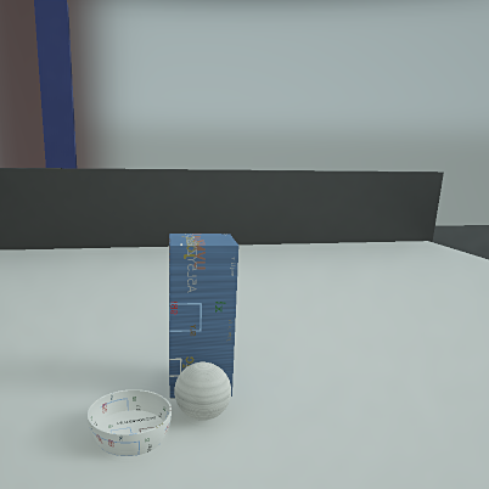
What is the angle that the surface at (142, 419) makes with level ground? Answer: 0°
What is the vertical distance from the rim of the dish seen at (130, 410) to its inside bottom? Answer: 1.5 cm
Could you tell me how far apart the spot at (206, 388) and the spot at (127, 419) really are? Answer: 6.4 cm
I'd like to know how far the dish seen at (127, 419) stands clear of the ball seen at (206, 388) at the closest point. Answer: 0.7 cm
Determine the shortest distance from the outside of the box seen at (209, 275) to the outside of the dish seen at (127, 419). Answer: 2.8 cm
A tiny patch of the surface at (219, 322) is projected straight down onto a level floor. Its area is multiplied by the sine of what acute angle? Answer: 0°
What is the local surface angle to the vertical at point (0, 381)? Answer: 90°
